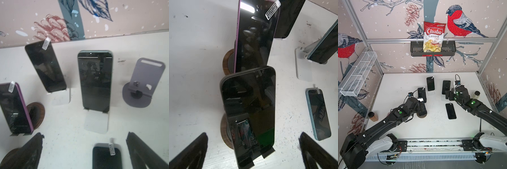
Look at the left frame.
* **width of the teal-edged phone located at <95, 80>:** 7cm
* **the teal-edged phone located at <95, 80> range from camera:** 21cm
